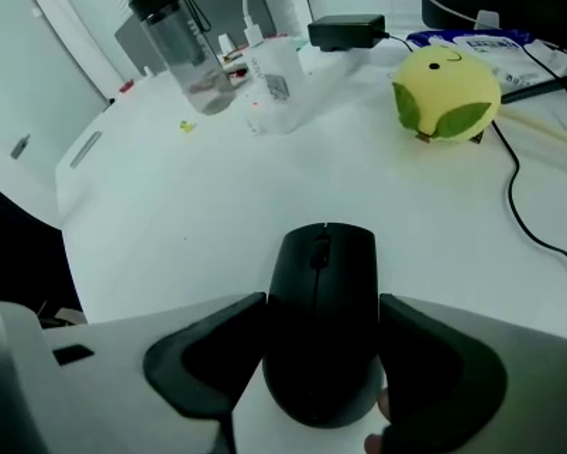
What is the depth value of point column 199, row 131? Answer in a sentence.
From where the picture was taken, point column 199, row 131 is about 28.7 centimetres away.
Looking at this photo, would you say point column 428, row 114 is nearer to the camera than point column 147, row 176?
Yes.
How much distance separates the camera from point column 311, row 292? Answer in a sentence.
As far as I can tell, point column 311, row 292 is 10.3 centimetres from the camera.
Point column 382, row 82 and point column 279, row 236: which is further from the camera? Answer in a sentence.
Between point column 382, row 82 and point column 279, row 236, the one lying at greater depth is point column 382, row 82.
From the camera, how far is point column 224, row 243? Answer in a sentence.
Looking through the camera, point column 224, row 243 is about 17.7 centimetres away.
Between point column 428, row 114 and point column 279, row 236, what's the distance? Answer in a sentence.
Between point column 428, row 114 and point column 279, row 236, the distance is 13.7 centimetres.
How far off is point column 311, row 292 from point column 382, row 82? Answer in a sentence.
The segment joining point column 382, row 82 and point column 311, row 292 has a length of 24.7 centimetres.
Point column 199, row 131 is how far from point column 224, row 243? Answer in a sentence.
The real-world distance between point column 224, row 243 and point column 199, row 131 is approximately 20.1 centimetres.
